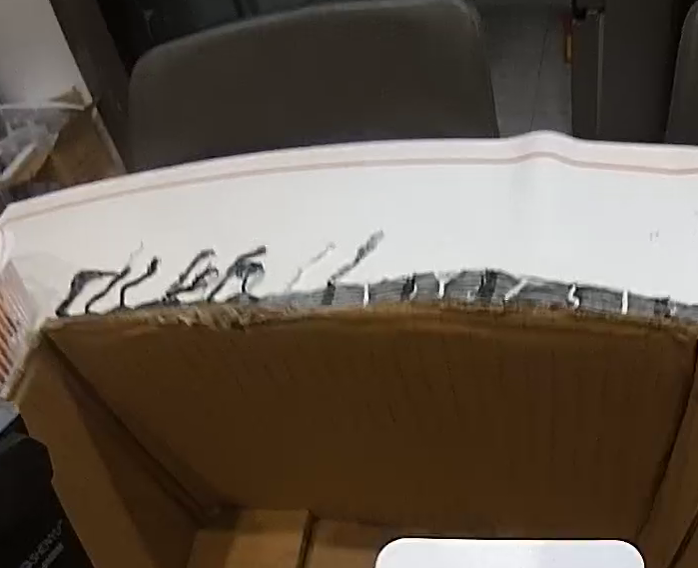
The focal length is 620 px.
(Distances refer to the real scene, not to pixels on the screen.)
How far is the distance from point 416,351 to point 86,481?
0.499 feet

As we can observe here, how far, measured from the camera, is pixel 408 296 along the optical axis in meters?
0.384

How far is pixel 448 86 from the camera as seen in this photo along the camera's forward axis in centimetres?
50.3

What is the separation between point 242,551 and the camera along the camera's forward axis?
27.7cm

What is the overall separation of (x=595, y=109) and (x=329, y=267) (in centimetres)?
135.7

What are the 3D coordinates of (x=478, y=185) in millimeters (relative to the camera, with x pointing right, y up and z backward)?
(94, 76, -455)

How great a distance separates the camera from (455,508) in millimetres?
239

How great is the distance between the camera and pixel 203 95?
23.03 inches

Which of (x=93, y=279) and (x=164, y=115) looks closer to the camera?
(x=93, y=279)

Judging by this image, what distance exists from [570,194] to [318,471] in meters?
0.287

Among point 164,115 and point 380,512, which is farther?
point 164,115

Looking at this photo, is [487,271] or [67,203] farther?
[67,203]

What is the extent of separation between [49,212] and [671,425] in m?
0.670

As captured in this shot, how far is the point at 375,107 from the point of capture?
535 millimetres

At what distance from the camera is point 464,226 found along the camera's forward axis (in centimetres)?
42.4

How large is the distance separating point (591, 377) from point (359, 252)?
0.920 ft

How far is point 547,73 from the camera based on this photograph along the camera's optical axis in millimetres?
2083

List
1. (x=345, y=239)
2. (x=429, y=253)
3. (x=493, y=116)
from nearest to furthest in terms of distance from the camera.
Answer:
(x=429, y=253) < (x=345, y=239) < (x=493, y=116)

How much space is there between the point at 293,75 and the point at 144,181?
18.5 cm

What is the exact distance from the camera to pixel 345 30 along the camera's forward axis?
520 millimetres

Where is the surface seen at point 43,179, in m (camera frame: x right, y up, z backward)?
(-0.835, 0.327, -1.521)

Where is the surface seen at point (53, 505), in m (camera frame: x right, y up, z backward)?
(-0.077, -0.048, -0.136)

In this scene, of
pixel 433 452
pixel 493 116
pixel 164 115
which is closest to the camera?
pixel 433 452
